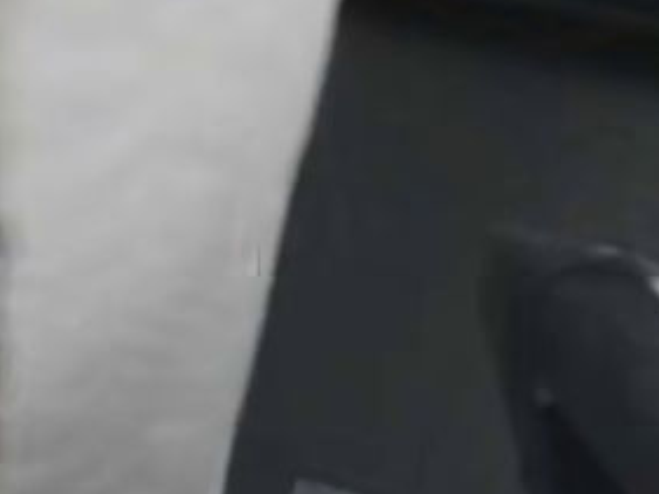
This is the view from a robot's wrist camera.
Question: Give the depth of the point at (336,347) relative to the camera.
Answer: It's 43.0 cm away.

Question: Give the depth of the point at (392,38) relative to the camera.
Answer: It's 55.7 cm away.

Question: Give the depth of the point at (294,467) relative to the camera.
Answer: It's 39.4 cm away.

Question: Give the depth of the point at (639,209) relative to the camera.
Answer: It's 50.6 cm away.

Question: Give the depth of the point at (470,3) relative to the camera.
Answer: It's 58.5 cm away.

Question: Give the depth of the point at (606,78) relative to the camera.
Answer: It's 56.4 cm away.

